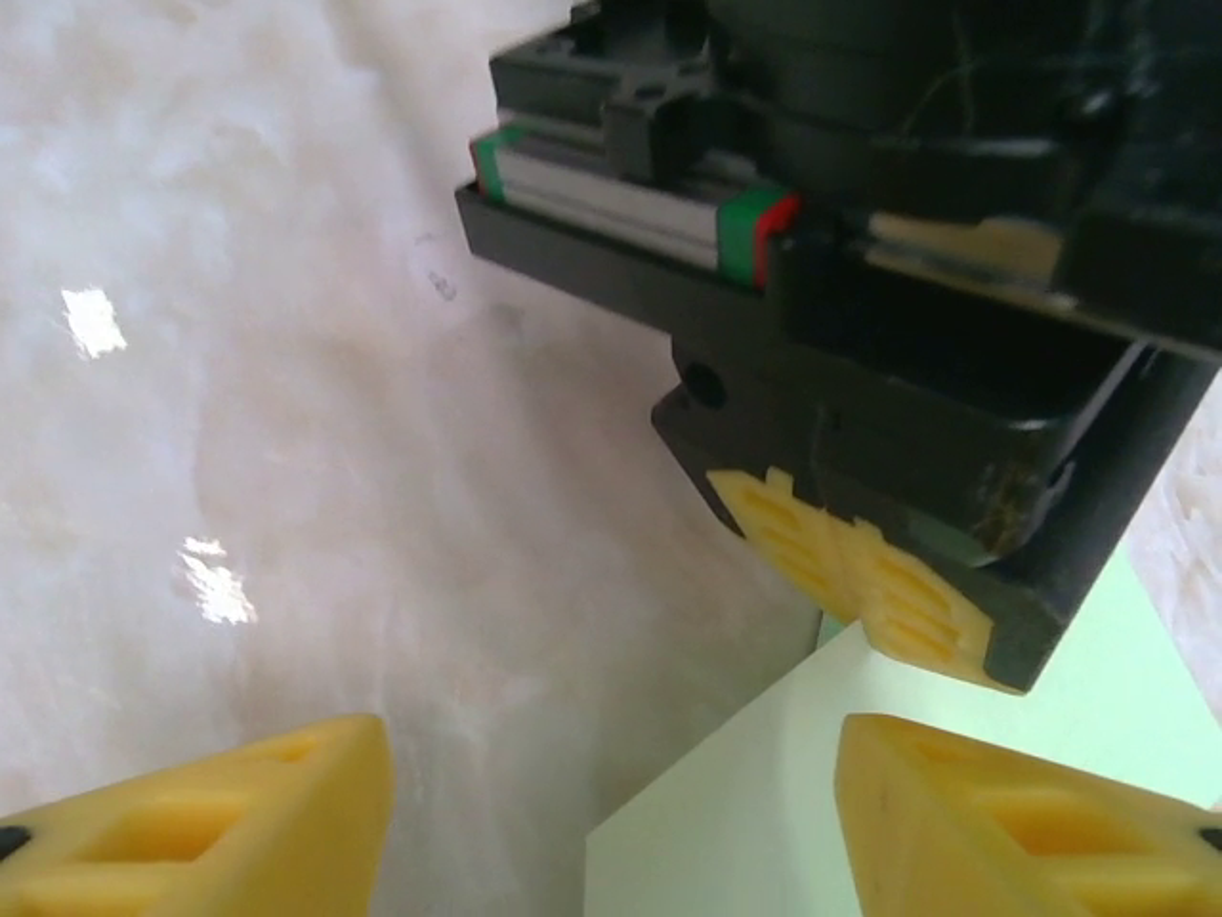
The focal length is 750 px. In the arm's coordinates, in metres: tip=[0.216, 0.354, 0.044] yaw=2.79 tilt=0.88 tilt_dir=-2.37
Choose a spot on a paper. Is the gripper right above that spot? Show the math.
Paper: at (764, 822)
Spot straight below the gripper: (512, 741)
Error right in the image ≈ 0.050 m
Error up in the image ≈ -0.016 m
Image right, in the arm's axes = (cos(yaw), sin(yaw)) = (cos(2.79), sin(2.79)) = (-0.939, 0.344)
Image up, in the arm's axes = (-sin(yaw), cos(yaw)) = (-0.344, -0.939)
Move = error right × image right + error up × image up = 0.050 × (-0.939, 0.344) + (-0.016) × (-0.344, -0.939) = (-0.041, 0.032) m
Target = tip + move = (0.216, 0.354) + (-0.041, 0.032) = (0.175, 0.386) m
Length of the move = √((-0.041)² + 0.032²) = 0.052 m
Lined up (within 0.02 m)? 0.052 ≥ 0.02, so no
